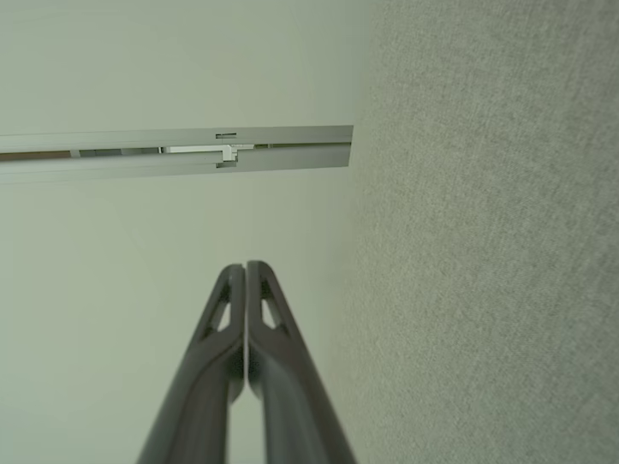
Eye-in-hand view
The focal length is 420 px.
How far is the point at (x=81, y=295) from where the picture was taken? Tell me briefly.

800 millimetres from the camera.

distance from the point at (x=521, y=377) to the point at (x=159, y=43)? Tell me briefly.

About 629 millimetres, straight-line.

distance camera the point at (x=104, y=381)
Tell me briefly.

Estimated at 931 millimetres.

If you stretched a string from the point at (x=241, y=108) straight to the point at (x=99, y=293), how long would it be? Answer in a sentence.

That's roughly 471 millimetres.

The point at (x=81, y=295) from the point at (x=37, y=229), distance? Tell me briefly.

About 168 millimetres apart.

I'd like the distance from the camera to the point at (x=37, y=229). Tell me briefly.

Close to 709 millimetres.

